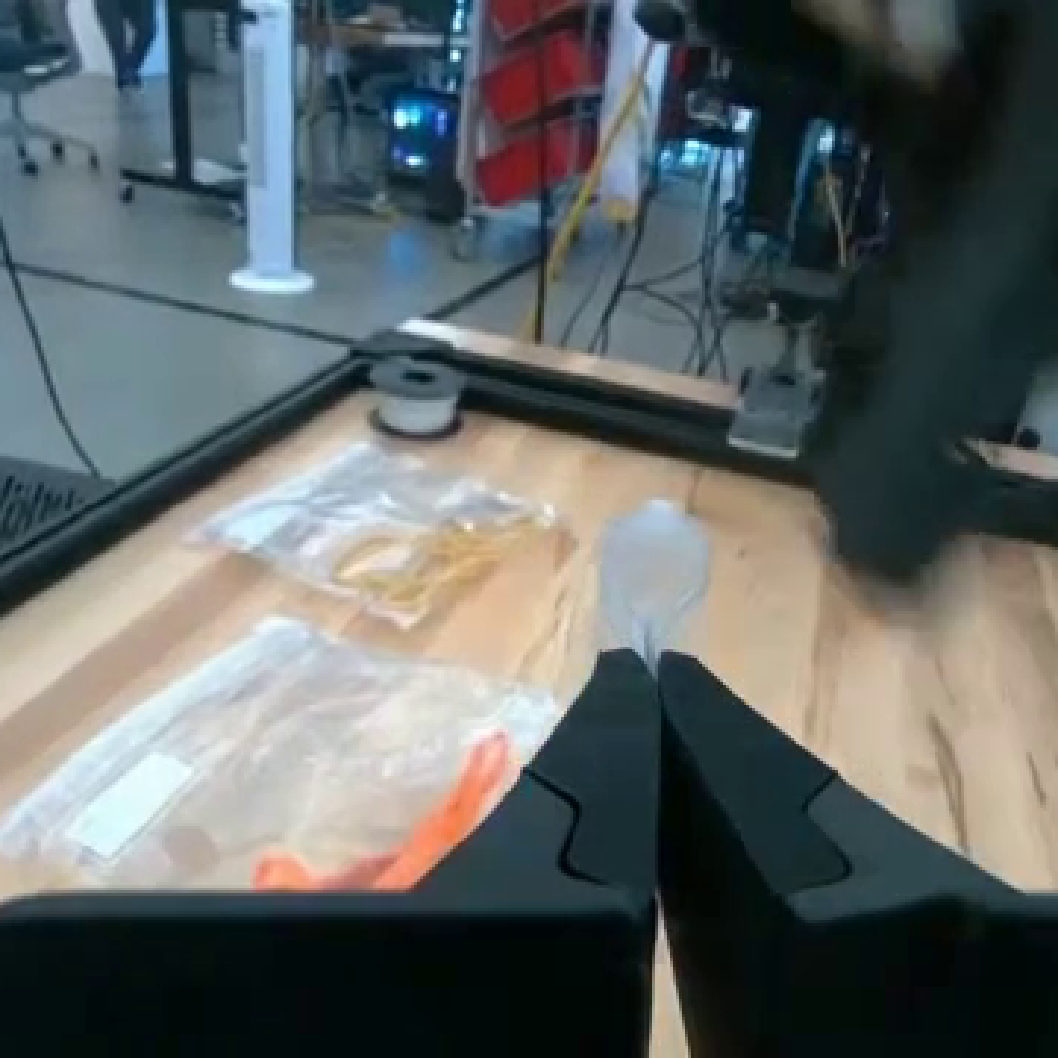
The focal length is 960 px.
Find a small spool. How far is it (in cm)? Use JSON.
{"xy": [421, 386], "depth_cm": 67.6}
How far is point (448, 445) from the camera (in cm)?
66.1
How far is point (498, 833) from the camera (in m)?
0.07
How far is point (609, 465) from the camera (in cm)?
66.4
